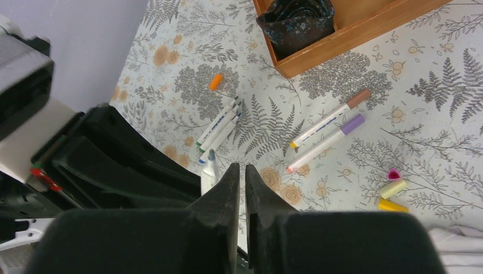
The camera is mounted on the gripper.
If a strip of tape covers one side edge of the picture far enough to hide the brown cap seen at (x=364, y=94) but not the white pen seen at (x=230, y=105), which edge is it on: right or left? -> right
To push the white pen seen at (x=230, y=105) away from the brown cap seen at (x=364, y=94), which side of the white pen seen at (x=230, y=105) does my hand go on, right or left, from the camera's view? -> right
